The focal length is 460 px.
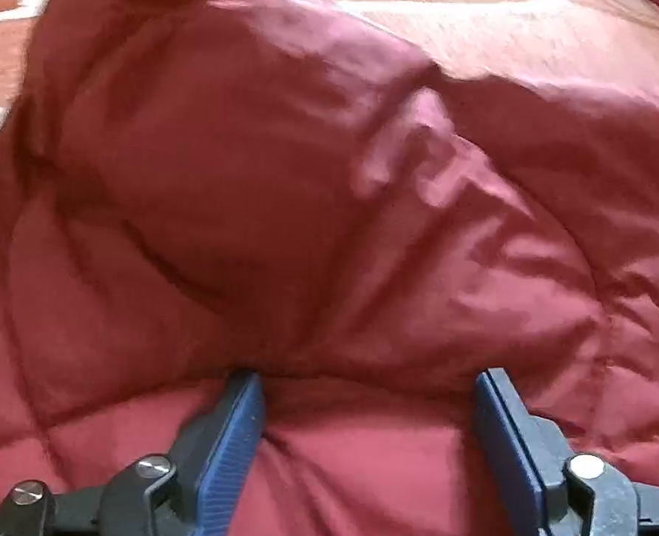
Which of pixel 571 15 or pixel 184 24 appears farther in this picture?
pixel 571 15

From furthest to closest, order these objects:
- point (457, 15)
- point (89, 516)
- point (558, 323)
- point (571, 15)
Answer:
1. point (571, 15)
2. point (457, 15)
3. point (558, 323)
4. point (89, 516)

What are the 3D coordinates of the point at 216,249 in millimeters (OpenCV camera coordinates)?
(-28, -4, 110)

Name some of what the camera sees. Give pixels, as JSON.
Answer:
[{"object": "dark red quilted jacket", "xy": [359, 218]}]

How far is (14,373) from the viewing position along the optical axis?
0.102 metres

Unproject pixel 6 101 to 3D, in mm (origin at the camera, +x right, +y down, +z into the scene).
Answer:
(-224, -111, 239)

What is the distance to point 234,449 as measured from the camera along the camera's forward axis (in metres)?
0.089

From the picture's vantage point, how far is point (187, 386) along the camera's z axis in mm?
112

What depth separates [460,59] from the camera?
1.094ft

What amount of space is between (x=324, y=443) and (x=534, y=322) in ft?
0.207

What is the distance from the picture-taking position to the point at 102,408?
0.342 feet

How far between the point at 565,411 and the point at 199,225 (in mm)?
110

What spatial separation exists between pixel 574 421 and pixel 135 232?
0.133 m

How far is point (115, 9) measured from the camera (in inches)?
4.22

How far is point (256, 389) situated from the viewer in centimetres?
10.9

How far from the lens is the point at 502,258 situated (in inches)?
4.71

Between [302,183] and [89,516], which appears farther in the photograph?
[302,183]

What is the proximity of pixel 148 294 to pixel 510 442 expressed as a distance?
0.094 meters
